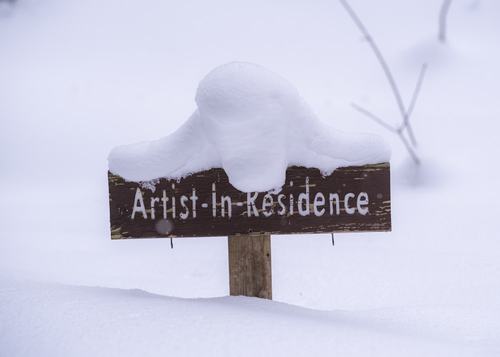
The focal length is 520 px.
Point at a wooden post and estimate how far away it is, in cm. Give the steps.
Position in the image: (250, 265)
Endpoints: (247, 235), (253, 296)
Span in the image = √((253 - 247)² + (296 - 235)²) = 61 px
True span ≈ 13.5 cm
Distance = focal length · true span / span in the image = 520 · 13.5 / 61 = 115.1 cm
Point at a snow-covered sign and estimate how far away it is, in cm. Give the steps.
Position in the image: (250, 168)
Endpoints: (110, 172), (388, 164)
Span in the image = √((388 - 110)² + (172 - 164)²) = 278 px
True span ≈ 57.6 cm
Distance = focal length · true span / span in the image = 520 · 57.6 / 278 = 107.7 cm
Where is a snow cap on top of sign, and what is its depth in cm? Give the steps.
Position in the image: (248, 136)
Endpoints: (112, 150), (378, 136)
Span in the image = √((378 - 112)² + (150 - 136)²) = 266 px
True span ≈ 53.6 cm
Distance = focal length · true span / span in the image = 520 · 53.6 / 266 = 104.8 cm
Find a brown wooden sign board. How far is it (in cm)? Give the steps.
Position in the image: (254, 209)
Endpoints: (110, 211), (390, 199)
Span in the image = √((390 - 110)² + (211 - 199)²) = 280 px
True span ≈ 58.4 cm
Distance = focal length · true span / span in the image = 520 · 58.4 / 280 = 108.5 cm
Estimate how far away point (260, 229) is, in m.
1.07
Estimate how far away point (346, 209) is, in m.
1.08
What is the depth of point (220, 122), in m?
1.01
